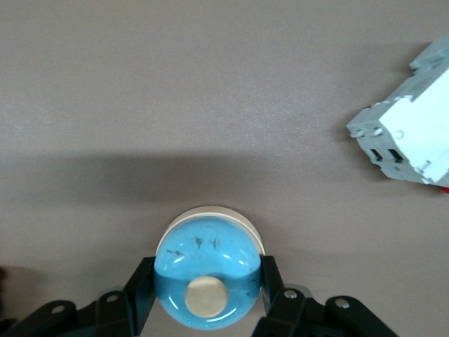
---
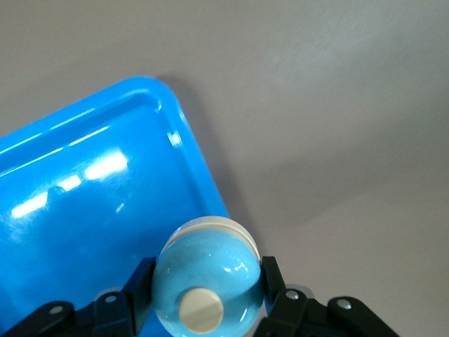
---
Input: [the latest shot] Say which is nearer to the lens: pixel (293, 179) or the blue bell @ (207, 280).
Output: Closer: the blue bell @ (207, 280)
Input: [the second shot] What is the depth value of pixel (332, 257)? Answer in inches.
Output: Roughly 11.3 inches.
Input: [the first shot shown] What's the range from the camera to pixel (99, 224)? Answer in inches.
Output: Close to 6.4 inches.
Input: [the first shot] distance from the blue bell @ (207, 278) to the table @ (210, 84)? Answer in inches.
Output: Around 4.1 inches.
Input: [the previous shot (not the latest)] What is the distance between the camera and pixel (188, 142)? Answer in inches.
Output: It's roughly 6.3 inches from the lens.
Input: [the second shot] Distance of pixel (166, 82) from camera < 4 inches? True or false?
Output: False
